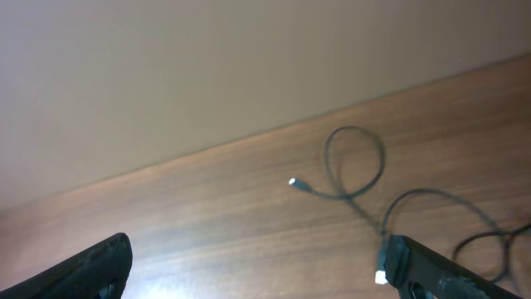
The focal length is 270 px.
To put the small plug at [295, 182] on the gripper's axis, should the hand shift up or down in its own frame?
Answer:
down
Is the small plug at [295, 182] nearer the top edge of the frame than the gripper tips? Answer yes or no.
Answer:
yes
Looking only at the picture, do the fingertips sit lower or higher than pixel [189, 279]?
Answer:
higher
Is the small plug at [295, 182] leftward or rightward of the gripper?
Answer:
right
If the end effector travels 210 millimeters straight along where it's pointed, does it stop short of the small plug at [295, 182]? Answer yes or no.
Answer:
yes
